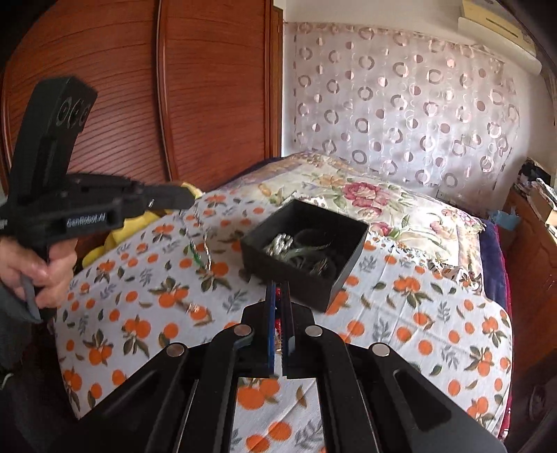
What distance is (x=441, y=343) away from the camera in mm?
180

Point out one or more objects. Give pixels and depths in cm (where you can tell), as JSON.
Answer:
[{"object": "thin green necklace", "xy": [195, 256]}, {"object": "wooden wardrobe", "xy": [156, 97], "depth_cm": 65.4}]

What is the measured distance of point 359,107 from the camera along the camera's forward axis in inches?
64.55

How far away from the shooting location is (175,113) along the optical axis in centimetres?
74.1

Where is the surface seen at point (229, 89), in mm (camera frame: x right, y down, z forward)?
(-251, -758, 912)

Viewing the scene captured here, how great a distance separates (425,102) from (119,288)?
7.121 feet

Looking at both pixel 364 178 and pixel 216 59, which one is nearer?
pixel 216 59

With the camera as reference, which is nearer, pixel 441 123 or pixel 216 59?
pixel 216 59

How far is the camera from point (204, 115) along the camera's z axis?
871mm

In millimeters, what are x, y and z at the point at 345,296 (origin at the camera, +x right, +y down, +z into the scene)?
(86, 77, 255)

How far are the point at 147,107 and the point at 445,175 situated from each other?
2.217 metres

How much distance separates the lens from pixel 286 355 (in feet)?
0.234

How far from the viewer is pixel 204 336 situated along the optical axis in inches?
8.39

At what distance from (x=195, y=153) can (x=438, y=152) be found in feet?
6.275

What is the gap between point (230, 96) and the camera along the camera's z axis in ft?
3.088

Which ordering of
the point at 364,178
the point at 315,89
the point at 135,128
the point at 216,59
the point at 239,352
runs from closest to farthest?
the point at 239,352 < the point at 135,128 < the point at 216,59 < the point at 364,178 < the point at 315,89

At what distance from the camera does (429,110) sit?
125.4 centimetres

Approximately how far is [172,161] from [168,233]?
628mm
